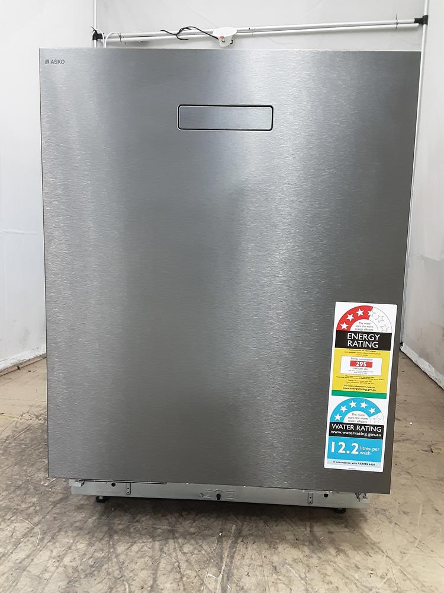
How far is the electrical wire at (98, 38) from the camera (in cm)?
249.0
